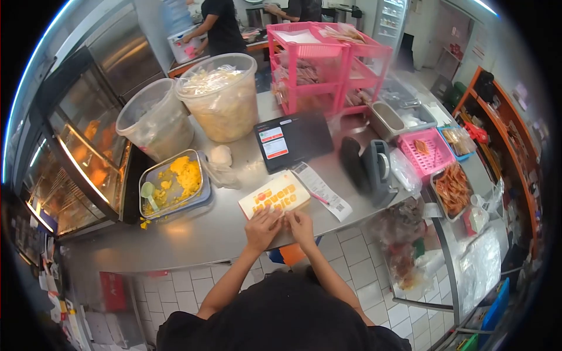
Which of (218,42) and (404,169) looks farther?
(218,42)

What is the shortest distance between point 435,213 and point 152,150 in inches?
43.30

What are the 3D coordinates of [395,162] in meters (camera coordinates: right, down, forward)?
(0.428, -0.068, 0.554)

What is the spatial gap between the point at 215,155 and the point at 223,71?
0.32 m

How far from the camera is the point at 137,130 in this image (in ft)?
1.65

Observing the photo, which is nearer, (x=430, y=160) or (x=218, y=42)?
(x=430, y=160)

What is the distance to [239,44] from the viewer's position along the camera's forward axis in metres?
1.04

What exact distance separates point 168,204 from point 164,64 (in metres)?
1.35

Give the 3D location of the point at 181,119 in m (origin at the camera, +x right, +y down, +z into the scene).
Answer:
(-0.368, -0.234, 0.586)

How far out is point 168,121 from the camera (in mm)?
566

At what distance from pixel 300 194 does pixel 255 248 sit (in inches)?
7.36

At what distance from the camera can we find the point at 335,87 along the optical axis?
0.53 metres

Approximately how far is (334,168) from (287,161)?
0.549 ft

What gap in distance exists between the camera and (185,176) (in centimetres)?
58.9

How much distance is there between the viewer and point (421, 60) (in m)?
1.73

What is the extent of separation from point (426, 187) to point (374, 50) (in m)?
0.54

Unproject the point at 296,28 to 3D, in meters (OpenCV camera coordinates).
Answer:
(0.072, -0.596, 0.509)

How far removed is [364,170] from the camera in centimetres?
54.1

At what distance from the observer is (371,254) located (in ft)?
3.59

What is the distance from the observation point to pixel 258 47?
1.25 metres
